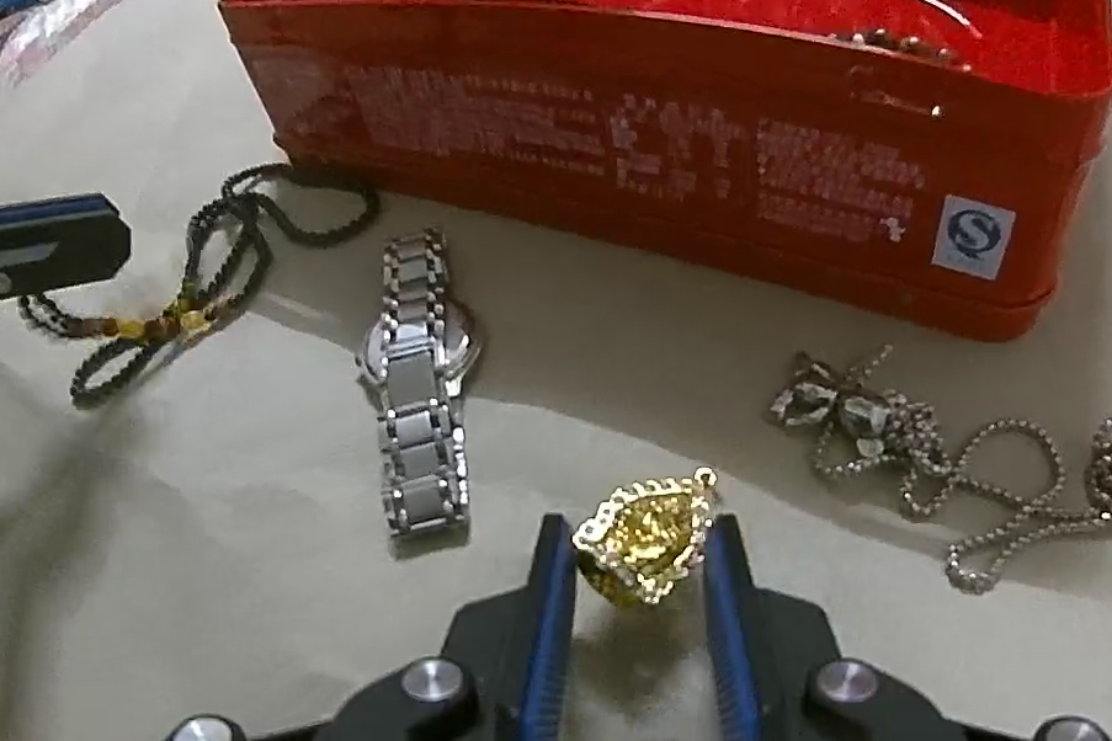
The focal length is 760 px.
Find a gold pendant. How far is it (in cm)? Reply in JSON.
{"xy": [647, 542], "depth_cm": 12.6}
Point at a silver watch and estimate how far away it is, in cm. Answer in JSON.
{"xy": [425, 376], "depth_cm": 16.5}
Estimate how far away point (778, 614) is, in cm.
9.2
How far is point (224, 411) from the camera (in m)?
0.174
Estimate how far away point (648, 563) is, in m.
0.124
